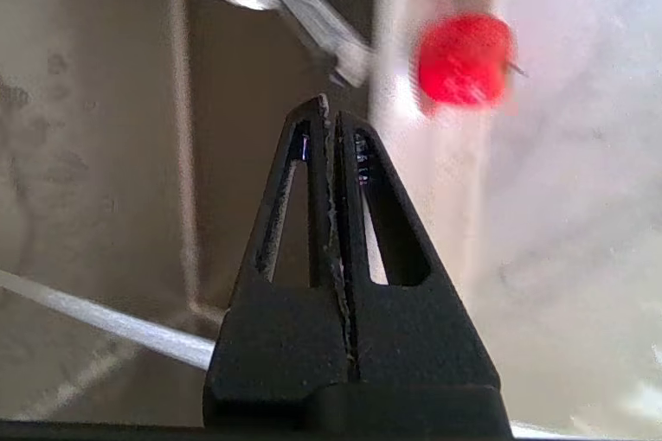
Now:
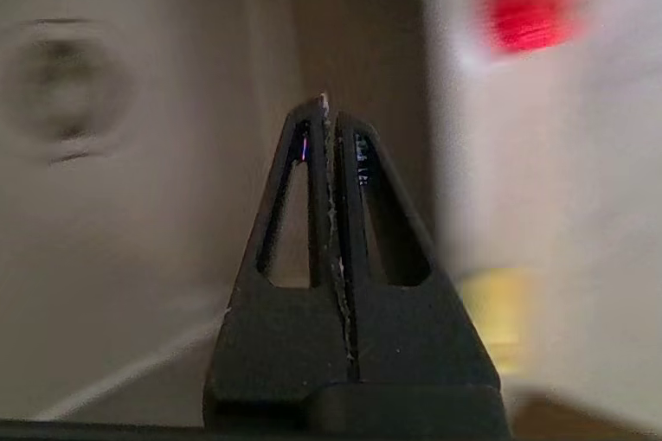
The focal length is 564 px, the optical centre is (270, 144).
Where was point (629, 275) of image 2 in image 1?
[524, 324]
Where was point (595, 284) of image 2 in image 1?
[492, 328]
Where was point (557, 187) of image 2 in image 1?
[465, 235]
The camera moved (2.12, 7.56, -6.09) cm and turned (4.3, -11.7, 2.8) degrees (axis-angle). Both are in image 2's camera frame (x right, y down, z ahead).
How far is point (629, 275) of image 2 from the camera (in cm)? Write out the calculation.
In image 1: (524, 324)
Lens distortion: small
With the camera's turn undone = (524, 324) rotated by (-4.3, 11.7, -2.8) degrees = (701, 381)
Shift in y = 381 - 275 = 106 px
Pixels from centre = 381 - 144 = 237 px
Depth = (focal length · move down - pixels from centre · move ahead) / shift = (564 · 7.56 - 237 · (-6.09)) / 106 = (4263.84 - (-1443.33)) / 106 = 5707.17 / 106 = 53.8 cm
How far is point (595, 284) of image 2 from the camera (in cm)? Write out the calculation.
In image 1: (492, 328)
Lens distortion: small
With the camera's turn undone = (492, 328) rotated by (-4.3, 11.7, -2.8) degrees = (660, 385)
Shift in y = 385 - 284 = 101 px
Pixels from centre = 385 - 144 = 241 px
Depth = (focal length · move down - pixels from centre · move ahead) / shift = (564 · 7.56 - 241 · (-6.09)) / 101 = (4263.84 - (-1467.69)) / 101 = 5731.53 / 101 = 56.7 cm
